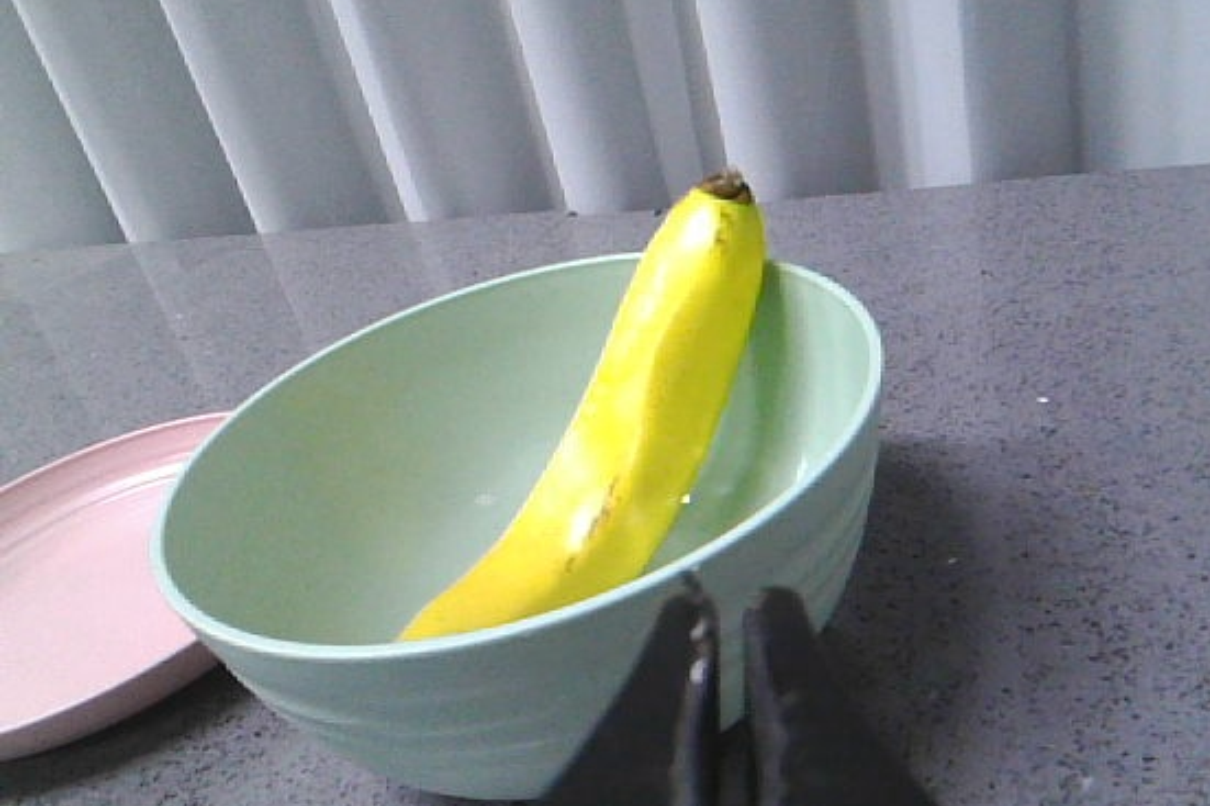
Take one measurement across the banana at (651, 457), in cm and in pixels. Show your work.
True span ≈ 4.4 cm
Edges: (576, 410), (693, 484)
Apparent span = √((693 - 576)² + (484 - 410)²) = 138 px
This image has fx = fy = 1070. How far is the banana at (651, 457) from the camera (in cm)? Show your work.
Distance from the camera = focal length · true span / apparent span = 1070 · 4.4 / 138 = 34.1 cm
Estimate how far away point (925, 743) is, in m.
0.286
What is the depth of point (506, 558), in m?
0.319
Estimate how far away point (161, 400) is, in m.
0.603
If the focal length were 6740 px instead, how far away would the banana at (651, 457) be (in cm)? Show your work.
Distance from the camera = focal length · true span / apparent span = 6740 · 4.4 / 138 = 214.9 cm
